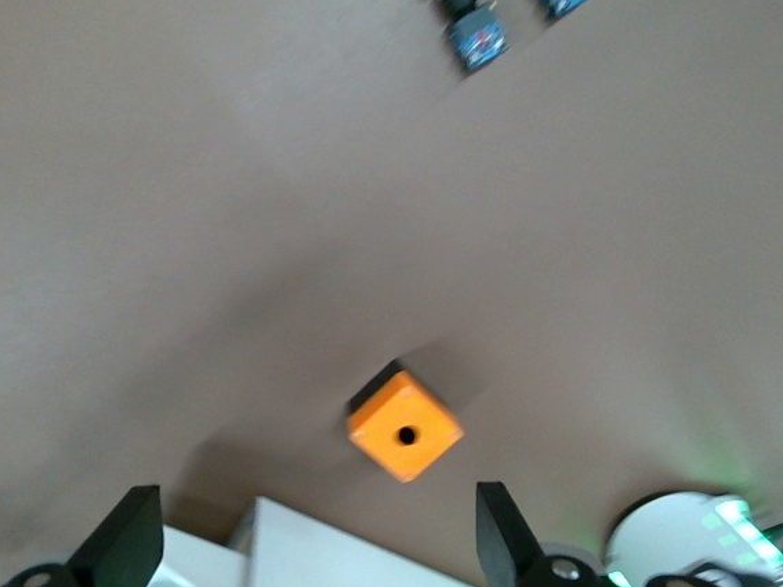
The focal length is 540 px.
sideways move needed to align with the cube at (405, 432)?
Options: 6.3 cm right | 6.3 cm left
6.3 cm right
How far ahead of your fingertips is the cube at (405, 432), counting only the way the gripper faces?
Options: 9.1 cm | 33.3 cm | 17.4 cm
33.3 cm
